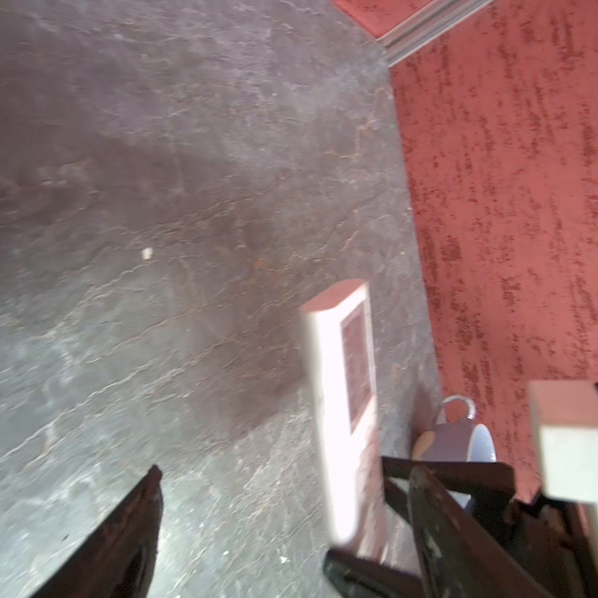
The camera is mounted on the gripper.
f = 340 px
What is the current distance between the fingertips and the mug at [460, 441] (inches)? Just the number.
15.3
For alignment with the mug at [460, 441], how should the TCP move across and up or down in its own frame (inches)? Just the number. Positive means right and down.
8.4, 9.3
